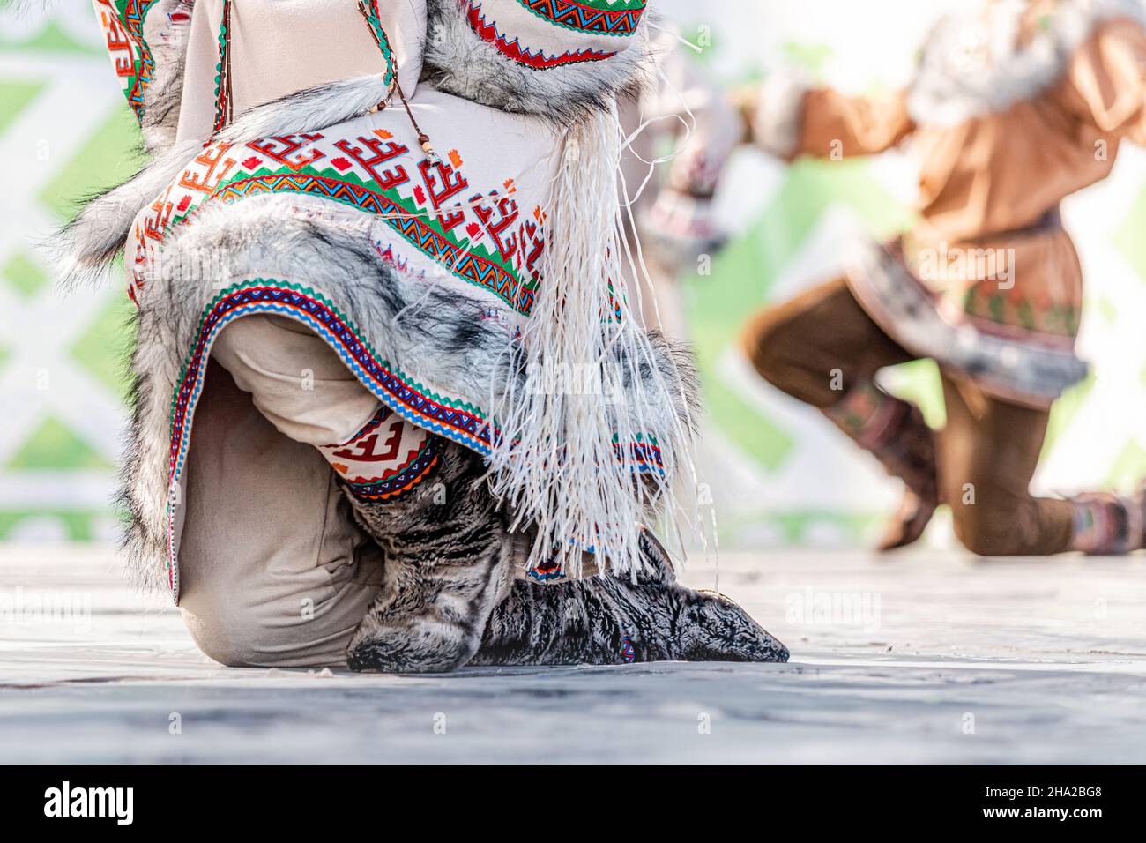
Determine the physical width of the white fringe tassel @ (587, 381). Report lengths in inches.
~7.0 inches.
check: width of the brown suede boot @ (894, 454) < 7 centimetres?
No.
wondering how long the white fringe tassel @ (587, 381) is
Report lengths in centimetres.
~47.2 centimetres.
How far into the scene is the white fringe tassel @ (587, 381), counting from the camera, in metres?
~2.273 metres.
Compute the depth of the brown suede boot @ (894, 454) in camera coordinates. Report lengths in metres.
~4.544 metres.
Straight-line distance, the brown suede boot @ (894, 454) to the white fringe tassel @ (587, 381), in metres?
~2.364 metres.
